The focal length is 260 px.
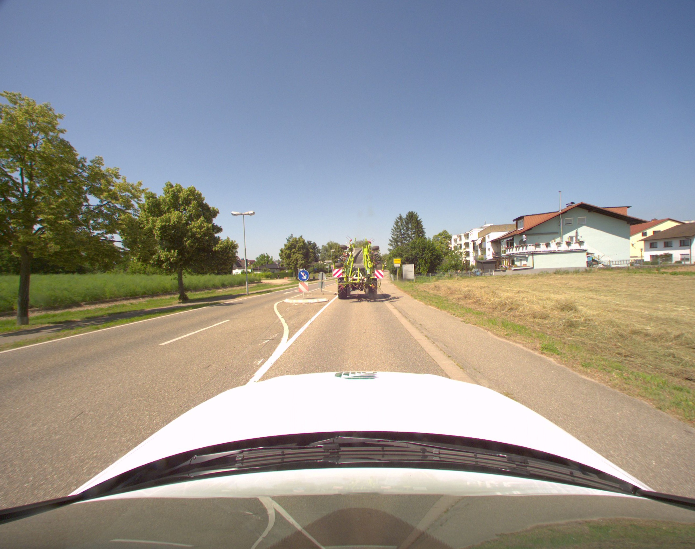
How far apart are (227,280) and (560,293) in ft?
118

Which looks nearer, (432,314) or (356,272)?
(432,314)

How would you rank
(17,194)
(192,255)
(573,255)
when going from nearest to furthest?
1. (17,194)
2. (192,255)
3. (573,255)

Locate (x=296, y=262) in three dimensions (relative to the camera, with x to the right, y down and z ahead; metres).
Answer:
(-11.99, -2.22, 56.09)

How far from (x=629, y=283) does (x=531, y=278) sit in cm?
902

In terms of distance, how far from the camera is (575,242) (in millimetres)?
32304

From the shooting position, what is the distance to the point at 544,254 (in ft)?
108

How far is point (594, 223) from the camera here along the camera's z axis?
3577cm

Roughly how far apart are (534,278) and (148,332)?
109ft

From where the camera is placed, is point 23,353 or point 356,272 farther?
point 356,272

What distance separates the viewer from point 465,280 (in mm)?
31234

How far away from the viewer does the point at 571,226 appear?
120 ft

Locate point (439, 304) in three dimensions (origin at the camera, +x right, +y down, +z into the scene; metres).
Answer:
(3.76, 1.35, 11.20)

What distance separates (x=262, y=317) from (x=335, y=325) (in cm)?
313

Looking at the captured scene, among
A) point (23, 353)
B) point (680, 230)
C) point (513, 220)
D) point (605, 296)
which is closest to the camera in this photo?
point (23, 353)

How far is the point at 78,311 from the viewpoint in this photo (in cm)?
1615

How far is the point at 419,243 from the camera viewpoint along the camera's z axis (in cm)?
3871

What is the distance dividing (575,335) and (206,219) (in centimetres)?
2269

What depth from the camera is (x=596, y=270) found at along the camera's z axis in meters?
30.3

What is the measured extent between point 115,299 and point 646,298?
34982 millimetres

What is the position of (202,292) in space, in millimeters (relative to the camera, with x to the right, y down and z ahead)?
(-17120, 2175, 29746)

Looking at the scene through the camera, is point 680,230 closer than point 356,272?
No

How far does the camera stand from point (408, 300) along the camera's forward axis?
13.5 meters
